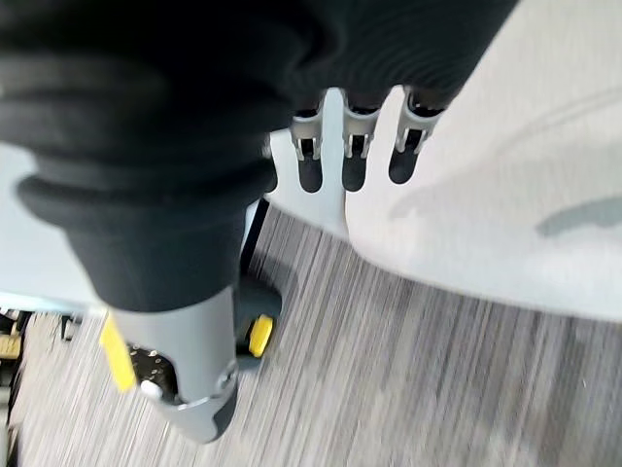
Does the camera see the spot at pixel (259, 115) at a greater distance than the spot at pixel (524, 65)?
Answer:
no
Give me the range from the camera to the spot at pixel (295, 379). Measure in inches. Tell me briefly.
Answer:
33.2 inches.
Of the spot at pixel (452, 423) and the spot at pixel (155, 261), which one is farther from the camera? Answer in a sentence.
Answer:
The spot at pixel (452, 423) is deeper.
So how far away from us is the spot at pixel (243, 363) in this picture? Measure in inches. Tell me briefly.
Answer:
Maybe 39.2 inches.
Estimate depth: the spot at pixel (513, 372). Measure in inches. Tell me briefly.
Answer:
Close to 21.2 inches.
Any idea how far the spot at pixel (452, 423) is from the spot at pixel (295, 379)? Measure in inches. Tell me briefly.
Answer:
Best guess: 15.7 inches.
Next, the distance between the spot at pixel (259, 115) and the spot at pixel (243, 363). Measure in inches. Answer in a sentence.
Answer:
The distance is about 40.7 inches.
